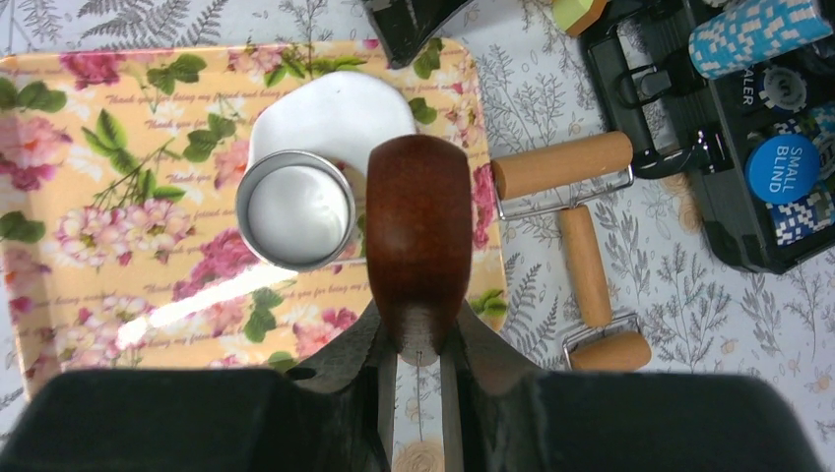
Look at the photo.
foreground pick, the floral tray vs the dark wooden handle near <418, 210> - the dark wooden handle
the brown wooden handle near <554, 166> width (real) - 3cm
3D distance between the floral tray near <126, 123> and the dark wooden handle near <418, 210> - 28cm
